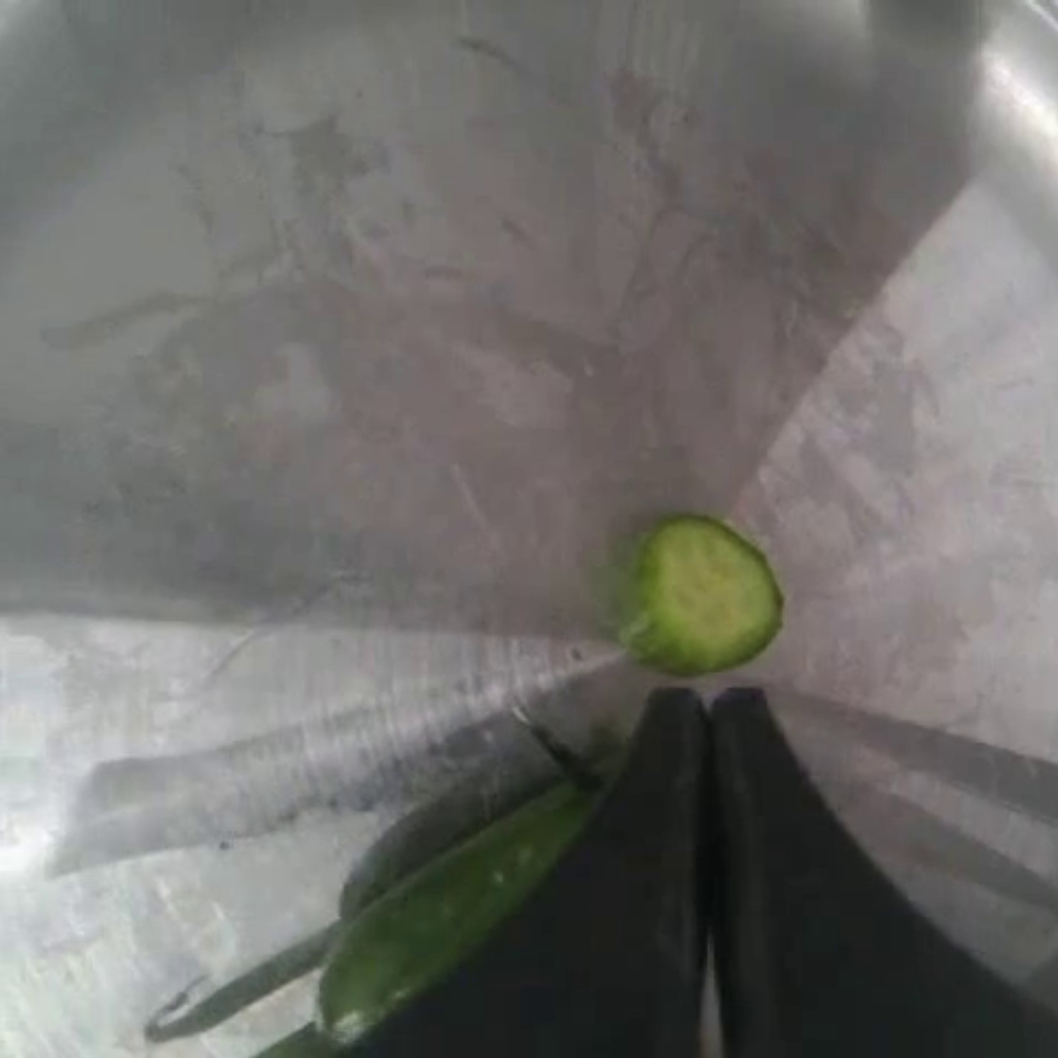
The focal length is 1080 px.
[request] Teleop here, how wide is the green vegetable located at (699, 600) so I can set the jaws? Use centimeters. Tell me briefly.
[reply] Best guess: 2.4 centimeters.
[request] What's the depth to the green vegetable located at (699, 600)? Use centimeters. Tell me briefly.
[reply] 15.4 centimeters.
